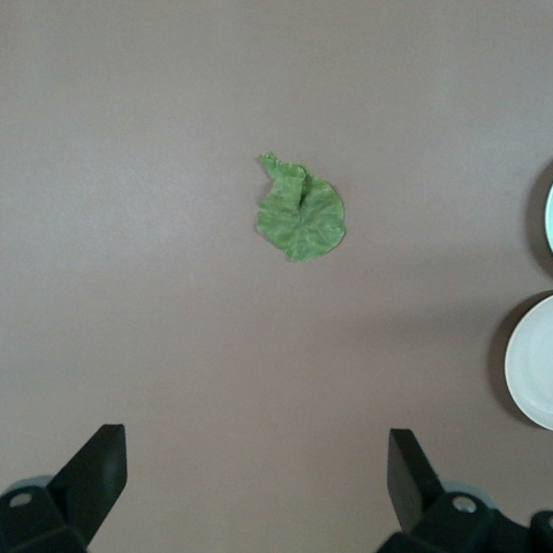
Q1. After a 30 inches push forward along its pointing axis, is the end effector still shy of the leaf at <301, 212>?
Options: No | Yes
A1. No

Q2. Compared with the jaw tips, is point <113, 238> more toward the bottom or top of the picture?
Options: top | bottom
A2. top

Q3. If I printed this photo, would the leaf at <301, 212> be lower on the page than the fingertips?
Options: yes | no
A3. no

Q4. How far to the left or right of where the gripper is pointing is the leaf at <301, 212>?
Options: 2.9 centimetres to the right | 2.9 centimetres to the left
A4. 2.9 centimetres to the right

